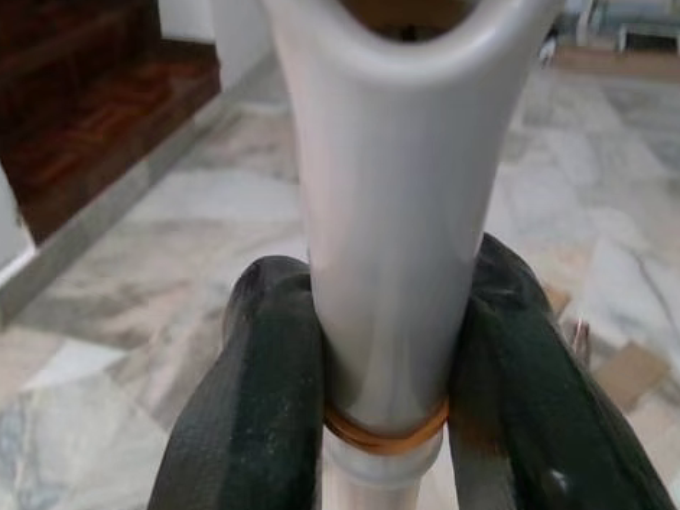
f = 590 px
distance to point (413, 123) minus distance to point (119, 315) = -110.8 centimeters
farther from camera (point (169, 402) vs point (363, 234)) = Point (169, 402)
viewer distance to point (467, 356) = 8.0 centimeters
